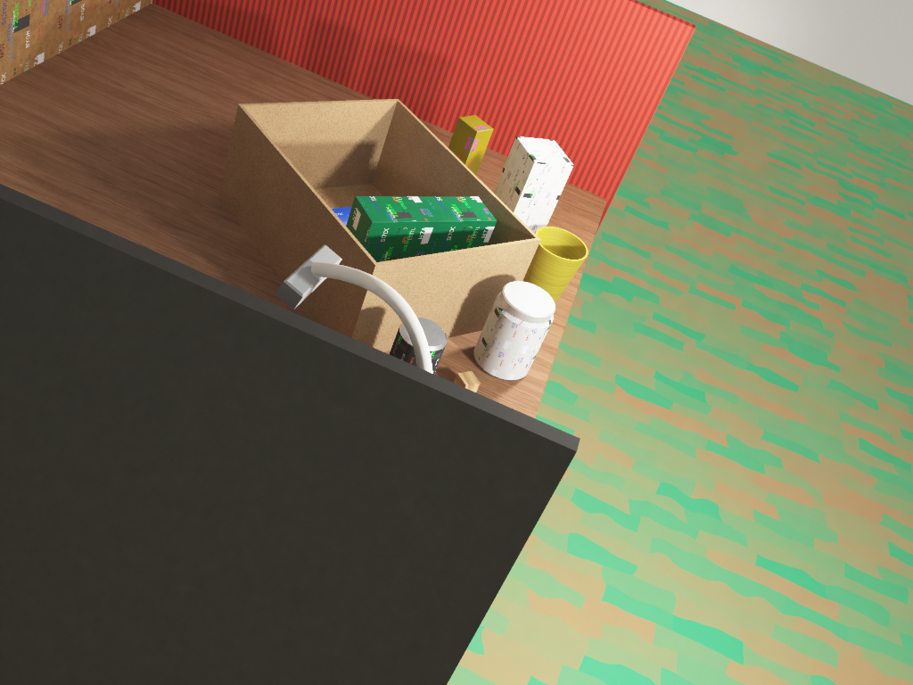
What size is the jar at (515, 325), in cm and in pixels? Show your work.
True size ≈ 14.6 cm
Endpoints: (492, 376), (535, 285)
Apparent size = sqrt((535 - 492)^2 + (376 - 285)^2) = 101 px
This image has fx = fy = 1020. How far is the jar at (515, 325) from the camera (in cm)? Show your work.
Distance = focal length * true size / apparent size = 1020 * 14.6 / 101 = 147.4 cm
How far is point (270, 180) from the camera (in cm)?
149.6
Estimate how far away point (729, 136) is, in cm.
435.9
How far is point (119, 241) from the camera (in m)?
0.973
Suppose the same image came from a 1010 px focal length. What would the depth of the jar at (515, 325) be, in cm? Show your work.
Distance = focal length * true size / apparent size = 1010 * 14.6 / 101 = 146.0 cm
